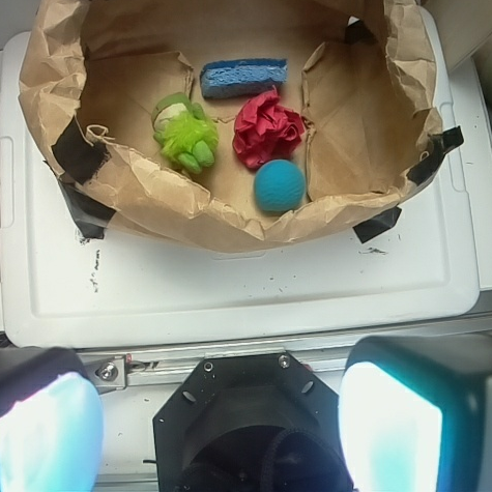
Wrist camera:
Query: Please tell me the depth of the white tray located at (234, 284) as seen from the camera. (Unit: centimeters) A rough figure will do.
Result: ~29 centimeters
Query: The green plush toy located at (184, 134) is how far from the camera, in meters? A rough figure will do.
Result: ~0.25 meters
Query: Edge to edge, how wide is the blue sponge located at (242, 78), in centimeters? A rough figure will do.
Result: ~3 centimeters
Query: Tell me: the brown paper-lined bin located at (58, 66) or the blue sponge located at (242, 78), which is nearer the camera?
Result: The brown paper-lined bin
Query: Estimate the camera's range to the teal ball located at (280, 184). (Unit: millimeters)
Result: ~265 millimeters
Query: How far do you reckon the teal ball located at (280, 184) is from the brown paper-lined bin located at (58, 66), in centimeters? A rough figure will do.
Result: ~17 centimeters
